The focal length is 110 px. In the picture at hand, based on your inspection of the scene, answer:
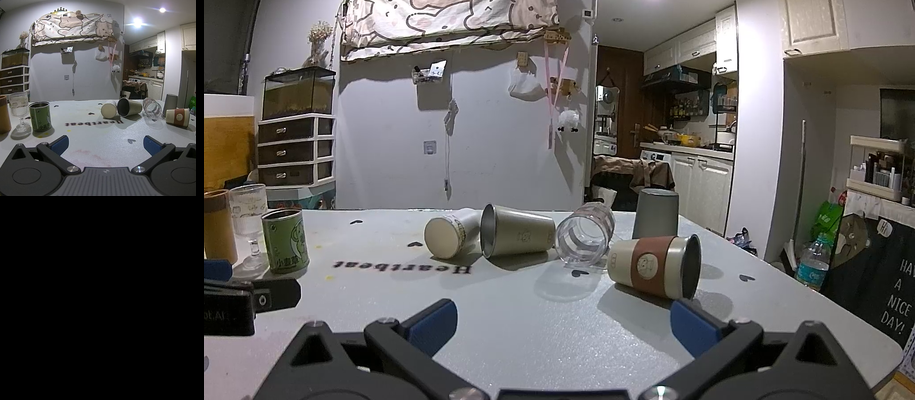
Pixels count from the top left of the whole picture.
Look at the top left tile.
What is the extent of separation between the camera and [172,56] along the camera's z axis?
5.080ft

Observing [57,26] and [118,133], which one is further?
[57,26]

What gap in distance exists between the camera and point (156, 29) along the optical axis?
1674 mm

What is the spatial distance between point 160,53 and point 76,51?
1.660 m

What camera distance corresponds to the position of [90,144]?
0.267m

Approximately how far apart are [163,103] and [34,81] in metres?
1.289

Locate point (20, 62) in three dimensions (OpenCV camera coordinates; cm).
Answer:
(-78.1, -37.7, 89.6)

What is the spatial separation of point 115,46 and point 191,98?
1.600m

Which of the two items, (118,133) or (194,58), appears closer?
(118,133)

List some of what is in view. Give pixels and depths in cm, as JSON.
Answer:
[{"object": "counter", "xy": [91, 132], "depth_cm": 32.7}]

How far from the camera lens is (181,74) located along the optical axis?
1.402m

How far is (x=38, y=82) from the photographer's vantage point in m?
1.153

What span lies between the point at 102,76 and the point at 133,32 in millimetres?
1661

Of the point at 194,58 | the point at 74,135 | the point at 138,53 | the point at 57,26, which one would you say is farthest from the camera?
the point at 138,53

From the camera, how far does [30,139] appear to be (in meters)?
0.264

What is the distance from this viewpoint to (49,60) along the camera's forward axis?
1124 millimetres

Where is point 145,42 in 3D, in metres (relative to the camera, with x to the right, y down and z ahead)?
(1.145, -1.399, 2.372)

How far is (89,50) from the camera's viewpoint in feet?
3.887
